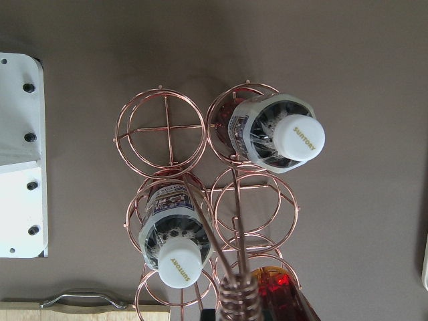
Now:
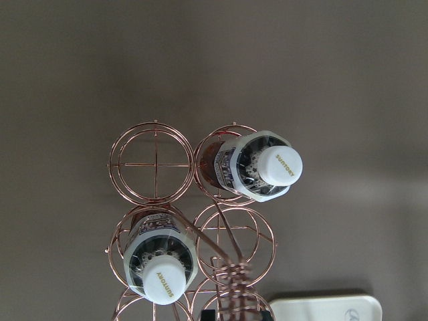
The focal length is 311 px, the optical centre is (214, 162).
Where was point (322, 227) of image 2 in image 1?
out of view
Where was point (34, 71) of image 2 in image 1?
out of view
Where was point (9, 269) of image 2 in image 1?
[137, 90]
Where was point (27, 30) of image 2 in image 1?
out of view
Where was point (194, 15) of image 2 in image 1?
out of view
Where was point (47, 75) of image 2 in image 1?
out of view
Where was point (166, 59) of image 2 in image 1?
out of view
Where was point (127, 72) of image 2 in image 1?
out of view
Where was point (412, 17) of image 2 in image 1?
out of view
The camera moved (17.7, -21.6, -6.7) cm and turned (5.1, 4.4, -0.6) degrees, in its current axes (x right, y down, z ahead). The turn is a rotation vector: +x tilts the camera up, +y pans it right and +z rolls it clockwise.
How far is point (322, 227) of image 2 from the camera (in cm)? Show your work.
In image 1: out of view, so can't triangulate
Estimated depth ≈ 53.3 cm
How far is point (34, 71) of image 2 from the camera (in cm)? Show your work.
In image 1: out of view, so can't triangulate
Estimated depth ≈ 44.5 cm
